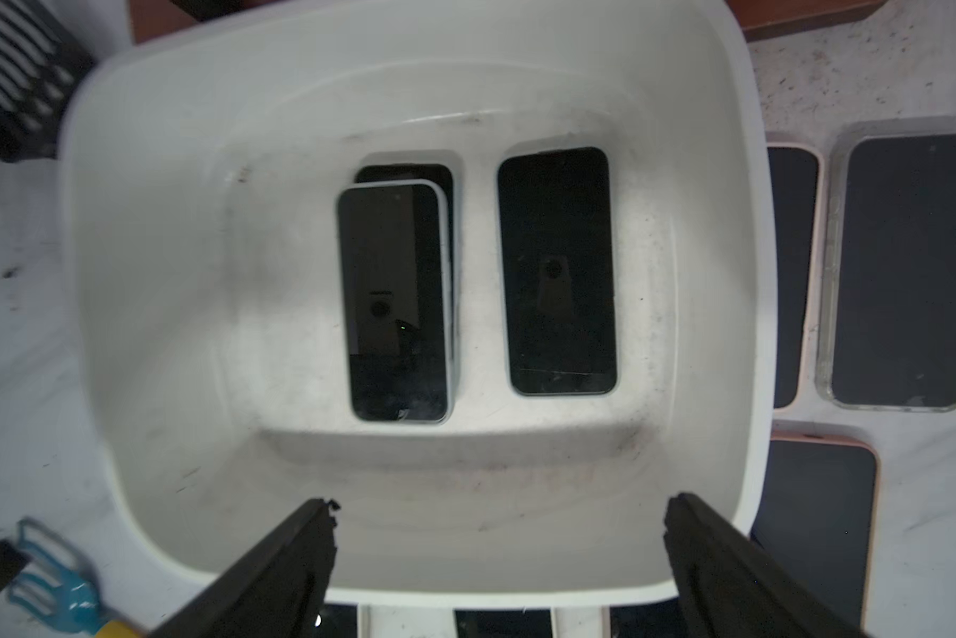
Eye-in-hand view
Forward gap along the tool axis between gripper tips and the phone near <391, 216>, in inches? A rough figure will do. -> 7 inches
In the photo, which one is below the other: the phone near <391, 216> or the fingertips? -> the fingertips
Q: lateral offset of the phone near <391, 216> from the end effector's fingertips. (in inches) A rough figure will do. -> left 3 inches
